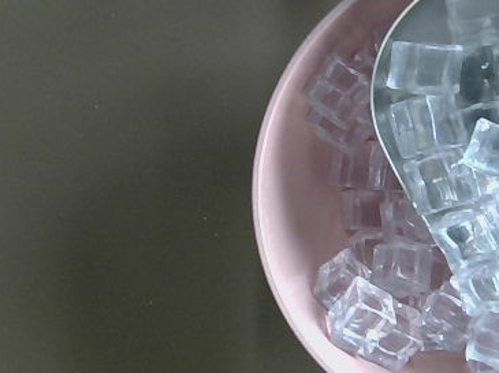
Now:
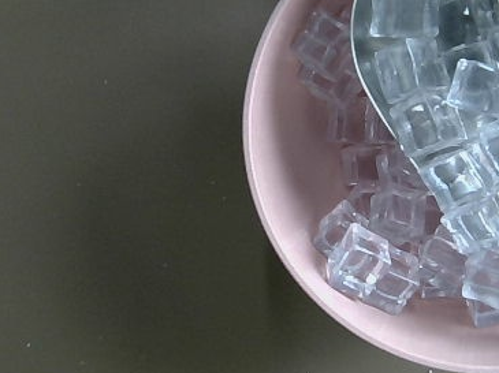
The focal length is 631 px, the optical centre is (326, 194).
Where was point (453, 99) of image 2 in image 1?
[470, 159]
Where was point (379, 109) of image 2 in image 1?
[392, 162]
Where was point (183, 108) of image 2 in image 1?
[179, 138]
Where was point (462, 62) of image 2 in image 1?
[483, 122]
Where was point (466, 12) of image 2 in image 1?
[485, 67]
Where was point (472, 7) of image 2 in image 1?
[493, 63]
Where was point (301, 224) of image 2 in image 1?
[301, 270]
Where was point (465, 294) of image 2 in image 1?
[469, 355]
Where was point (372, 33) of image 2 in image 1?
[390, 84]
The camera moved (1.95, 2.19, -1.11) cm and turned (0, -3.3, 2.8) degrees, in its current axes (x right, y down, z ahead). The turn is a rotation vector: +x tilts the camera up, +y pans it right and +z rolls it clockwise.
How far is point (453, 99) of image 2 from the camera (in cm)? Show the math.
Same point in image 1: (470, 159)
Lens distortion: small
Without the rotation = (470, 159) rotated by (0, 3.3, -2.8) degrees = (507, 150)
Shift in x = 507 - 453 = 54 px
Pixels from centre = 507 - 326 = 181 px
Depth = (focal length * move right - pixels from centre * move ahead) / shift = (631 * 1.95 - 181 * (-1.11)) / 54 = (1230.45 - (-200.91)) / 54 = 1431.36 / 54 = 26.5 cm
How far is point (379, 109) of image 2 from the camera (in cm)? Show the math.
Same point in image 1: (392, 162)
Lens distortion: small
Without the rotation = (392, 162) rotated by (0, 3.3, -2.8) degrees = (427, 158)
Shift in y = 158 - 109 = 49 px
Pixels from centre = 158 - 194 = -36 px
Depth = (focal length * move down - pixels from centre * move ahead) / shift = (631 * 2.19 - (-36) * (-1.11)) / 49 = (1381.89 - 39.96) / 49 = 1341.93 / 49 = 27.4 cm
